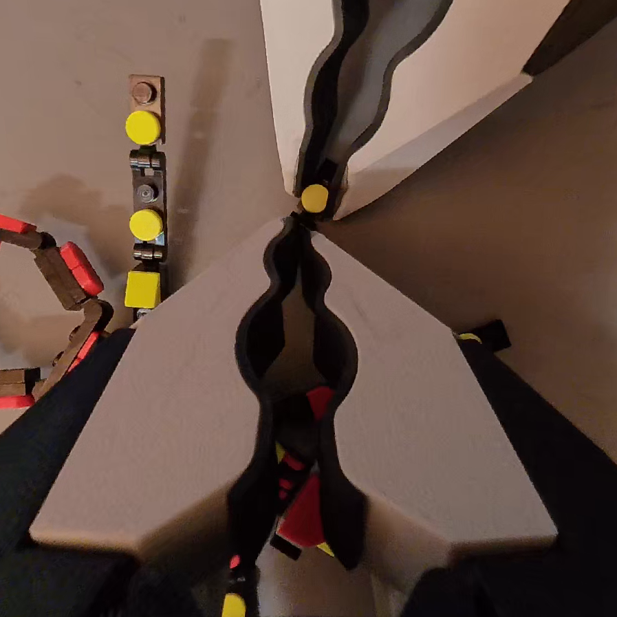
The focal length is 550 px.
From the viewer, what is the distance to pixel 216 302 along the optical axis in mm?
104

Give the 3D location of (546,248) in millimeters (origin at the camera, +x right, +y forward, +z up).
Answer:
(67, 155, 18)

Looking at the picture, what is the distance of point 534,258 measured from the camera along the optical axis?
0.15m

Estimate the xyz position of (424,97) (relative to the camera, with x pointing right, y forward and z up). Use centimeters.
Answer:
(2.4, 11.3, 4.4)

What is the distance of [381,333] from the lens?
9.7cm

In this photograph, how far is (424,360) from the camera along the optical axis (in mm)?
92

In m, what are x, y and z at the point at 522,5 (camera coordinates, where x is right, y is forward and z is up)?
(0.038, 0.096, 0.054)

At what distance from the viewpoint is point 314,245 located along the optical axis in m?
0.12

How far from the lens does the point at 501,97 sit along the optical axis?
10.9cm

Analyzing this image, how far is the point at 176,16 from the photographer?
0.16 meters

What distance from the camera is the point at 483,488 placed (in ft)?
0.23

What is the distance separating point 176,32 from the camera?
162mm
